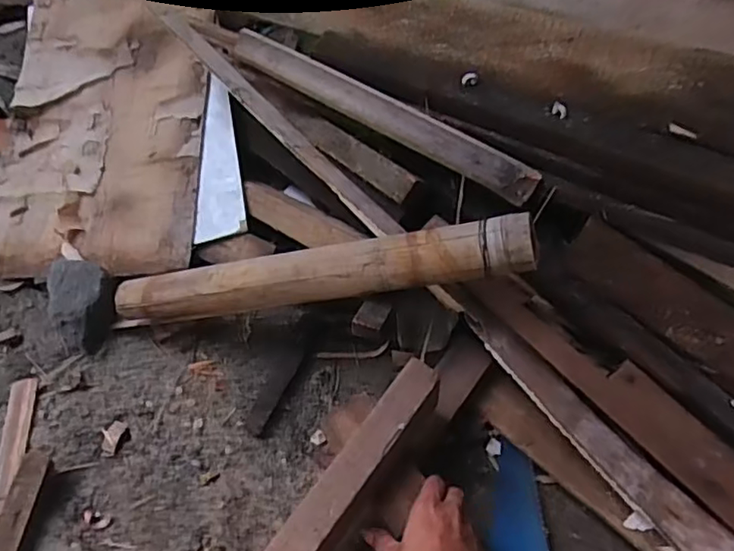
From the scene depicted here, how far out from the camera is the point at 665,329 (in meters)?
0.69

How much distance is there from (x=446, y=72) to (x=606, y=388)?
431 mm

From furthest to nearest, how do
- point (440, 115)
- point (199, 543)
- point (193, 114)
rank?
point (193, 114)
point (440, 115)
point (199, 543)

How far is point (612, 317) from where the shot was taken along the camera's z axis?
0.69m

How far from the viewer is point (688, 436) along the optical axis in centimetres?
64.5

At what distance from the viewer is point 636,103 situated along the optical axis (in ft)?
2.34

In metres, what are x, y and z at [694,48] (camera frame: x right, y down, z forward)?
(0.366, -0.254, 0.681)

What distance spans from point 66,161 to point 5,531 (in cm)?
53.0

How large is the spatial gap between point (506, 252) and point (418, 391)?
0.17 metres

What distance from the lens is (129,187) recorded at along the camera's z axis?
2.938 ft

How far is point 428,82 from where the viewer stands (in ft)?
2.51

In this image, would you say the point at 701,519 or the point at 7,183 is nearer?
the point at 701,519

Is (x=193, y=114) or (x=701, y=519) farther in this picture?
(x=193, y=114)

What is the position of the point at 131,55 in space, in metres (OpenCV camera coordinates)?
(-0.375, -0.351, 0.956)

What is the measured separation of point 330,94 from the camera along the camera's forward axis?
801 millimetres

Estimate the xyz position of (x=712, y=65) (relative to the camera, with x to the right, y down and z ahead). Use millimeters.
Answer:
(382, -232, 673)

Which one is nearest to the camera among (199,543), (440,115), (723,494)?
(723,494)

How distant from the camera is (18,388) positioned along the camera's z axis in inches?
30.98

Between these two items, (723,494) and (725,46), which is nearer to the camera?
(723,494)

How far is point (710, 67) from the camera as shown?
0.68 meters

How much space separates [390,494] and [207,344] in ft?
1.11

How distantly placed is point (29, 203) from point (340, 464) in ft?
2.17

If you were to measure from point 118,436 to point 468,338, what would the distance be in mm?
460
